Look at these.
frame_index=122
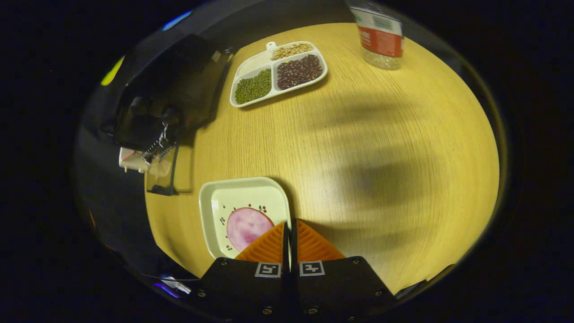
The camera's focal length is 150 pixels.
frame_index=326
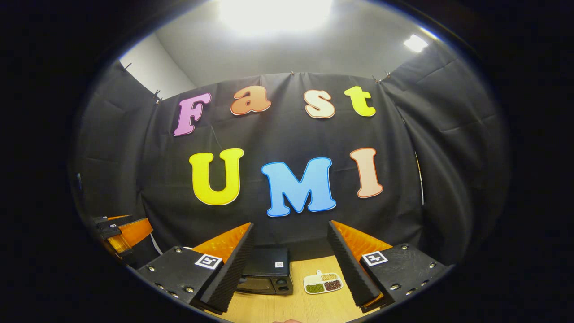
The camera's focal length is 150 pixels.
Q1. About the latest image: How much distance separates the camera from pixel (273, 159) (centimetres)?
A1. Estimated at 68.1 centimetres.

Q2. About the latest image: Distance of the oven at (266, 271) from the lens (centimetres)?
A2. About 37.0 centimetres from the camera.

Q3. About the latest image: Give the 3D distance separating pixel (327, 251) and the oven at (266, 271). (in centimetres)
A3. Best guess: 39.7 centimetres.

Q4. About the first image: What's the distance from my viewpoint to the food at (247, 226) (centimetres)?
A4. That's 16.0 centimetres.

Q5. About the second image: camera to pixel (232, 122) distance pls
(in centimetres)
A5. I'd say 71.4 centimetres.

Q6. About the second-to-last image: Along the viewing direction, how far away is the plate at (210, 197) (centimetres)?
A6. It's about 19.7 centimetres away.

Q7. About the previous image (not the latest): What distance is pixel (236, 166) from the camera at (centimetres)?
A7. Pixel (236, 166) sits about 19.0 centimetres away.

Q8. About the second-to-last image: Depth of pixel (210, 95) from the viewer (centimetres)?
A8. Pixel (210, 95) sits about 20.9 centimetres away.

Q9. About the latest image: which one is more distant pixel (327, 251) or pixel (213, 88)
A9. Pixel (213, 88) sits farther back.

